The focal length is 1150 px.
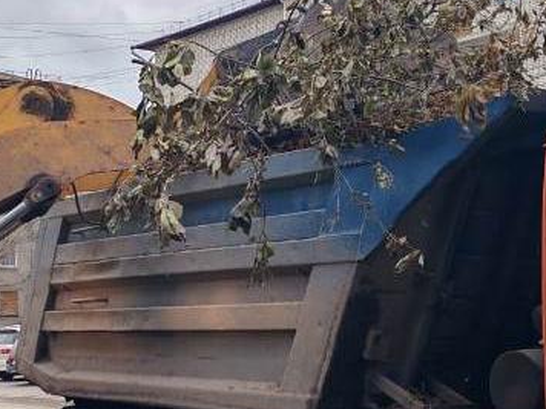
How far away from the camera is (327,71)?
226 inches

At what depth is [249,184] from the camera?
5978mm

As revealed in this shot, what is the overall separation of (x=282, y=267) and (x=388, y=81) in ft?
3.54

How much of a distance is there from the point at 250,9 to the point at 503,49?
26.2 metres

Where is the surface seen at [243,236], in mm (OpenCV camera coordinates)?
(-162, 174, 6172)

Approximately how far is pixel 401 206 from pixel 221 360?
1.56m

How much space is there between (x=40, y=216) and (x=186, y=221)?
114 centimetres

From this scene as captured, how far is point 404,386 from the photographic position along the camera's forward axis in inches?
225

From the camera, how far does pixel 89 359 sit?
294 inches

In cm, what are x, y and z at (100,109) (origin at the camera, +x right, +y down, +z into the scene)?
(-110, -60, 734)

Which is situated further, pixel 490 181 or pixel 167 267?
pixel 167 267

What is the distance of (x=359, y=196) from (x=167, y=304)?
171cm

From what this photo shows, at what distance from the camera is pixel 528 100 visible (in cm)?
514

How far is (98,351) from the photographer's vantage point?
24.2ft

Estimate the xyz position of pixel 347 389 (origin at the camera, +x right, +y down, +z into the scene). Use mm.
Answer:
(371, 925, 5689)

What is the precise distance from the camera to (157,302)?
6.81m

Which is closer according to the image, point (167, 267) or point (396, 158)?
point (396, 158)

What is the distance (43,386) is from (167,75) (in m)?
2.80

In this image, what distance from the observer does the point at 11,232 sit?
6919mm

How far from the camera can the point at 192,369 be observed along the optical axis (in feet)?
21.4
